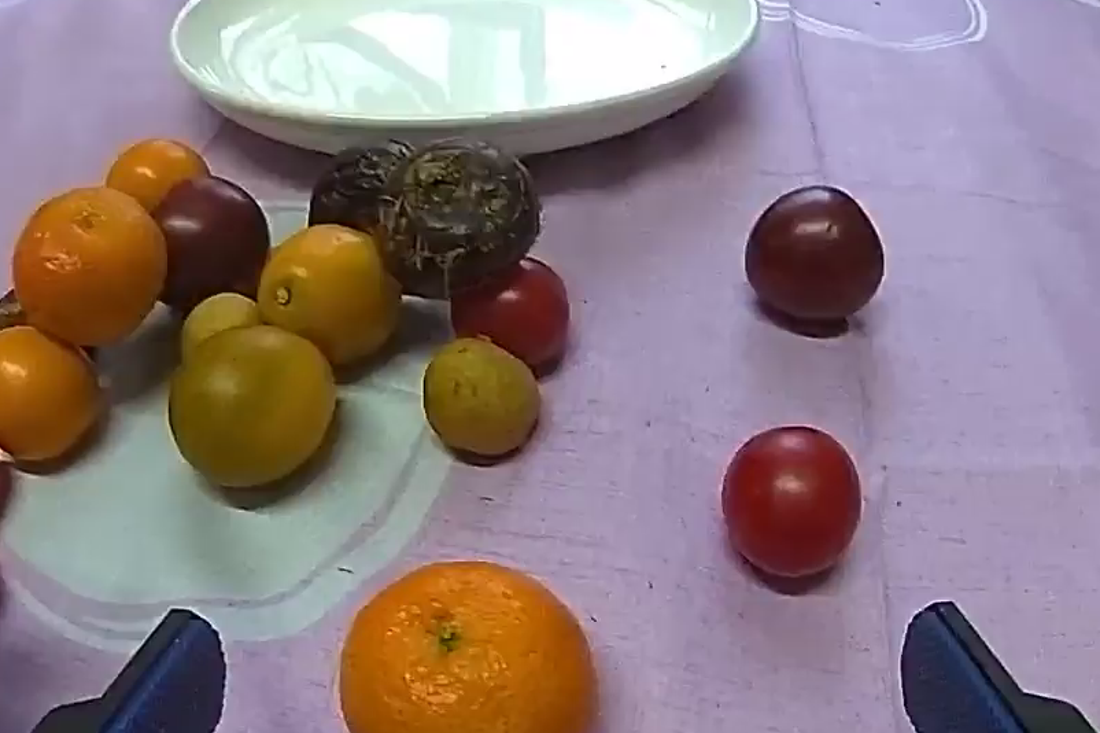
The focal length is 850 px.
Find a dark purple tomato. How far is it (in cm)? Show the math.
Position in the image: (809, 250)
Opposite edges: (814, 187), (814, 321)
Size in the image = 321 - 187 = 134 px
True size ~ 3.8 cm
Distance from the camera = focal length * true size / size in the image = 850 * 3.8 / 134 = 24.1 cm
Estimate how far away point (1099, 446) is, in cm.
20.2
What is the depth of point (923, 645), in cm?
10.5
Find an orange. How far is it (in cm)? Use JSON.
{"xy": [467, 671], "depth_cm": 13.0}
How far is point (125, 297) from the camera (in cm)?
19.6
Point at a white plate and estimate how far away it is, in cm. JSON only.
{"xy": [528, 33], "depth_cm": 37.0}
